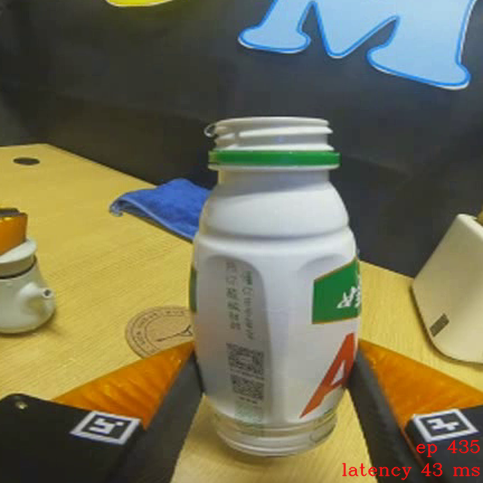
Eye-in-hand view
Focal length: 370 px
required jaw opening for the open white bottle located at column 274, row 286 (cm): 5.2
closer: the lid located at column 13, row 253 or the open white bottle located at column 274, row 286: open white bottle
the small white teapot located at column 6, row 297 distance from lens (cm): 19.1
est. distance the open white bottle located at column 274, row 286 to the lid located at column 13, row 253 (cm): 18.1
